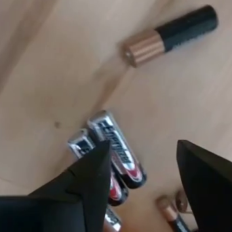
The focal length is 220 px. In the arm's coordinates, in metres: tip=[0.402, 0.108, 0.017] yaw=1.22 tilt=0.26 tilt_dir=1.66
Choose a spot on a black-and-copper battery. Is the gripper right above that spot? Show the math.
Black-and-copper battery: at (171, 35)
Where the gripper would land: (131, 133)
Gap right in the image ≈ 0.015 m
Gap up in the image ≈ 0.055 m
Image right, in the arm's axes = (cos(yaw), sin(yaw)) = (cos(1.22), sin(1.22)) = (0.344, 0.939)
Image up, in the arm's axes = (-sin(yaw), cos(yaw)) = (-0.939, 0.344)
Move = gap right × image right + gap up × image up = 0.015 × (0.344, 0.939) + 0.055 × (-0.939, 0.344) = (-0.046, 0.033) m
New position = tip + move = (0.402, 0.108) + (-0.046, 0.033) = (0.356, 0.141) m
Distance to move = √((-0.046)² + 0.033²) = 0.057 m
Lined up (within 0.02 m)? 0.057 ≥ 0.02, so no
